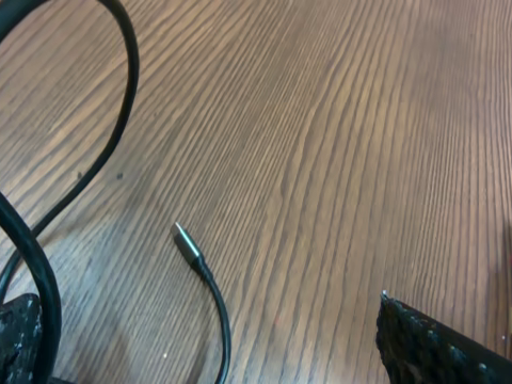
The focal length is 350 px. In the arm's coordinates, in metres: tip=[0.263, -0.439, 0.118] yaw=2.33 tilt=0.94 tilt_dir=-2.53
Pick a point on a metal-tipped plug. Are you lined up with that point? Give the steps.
Metal-tipped plug: pixel (187, 245)
Spot straight below the gripper: (170, 342)
Error right in the picture ≈ 0.007 m
Error up in the picture ≈ 0.058 m
Picture right, in the arm's axes = (cos(yaw), sin(yaw)) = (cos(2.33), sin(2.33)) = (-0.688, 0.725)
Picture up, in the arm's axes = (-sin(yaw), cos(yaw)) = (-0.725, -0.688)
Move = error right × picture right + error up × picture up = 0.007 × (-0.688, 0.725) + 0.058 × (-0.725, -0.688) = (-0.047, -0.035) m
New position = tip + move = (0.263, -0.439) + (-0.047, -0.035) = (0.216, -0.474) m
Distance to move = √((-0.047)² + (-0.035)²) = 0.059 m
Lined up (within 0.02 m)? 0.059 ≥ 0.02, so no
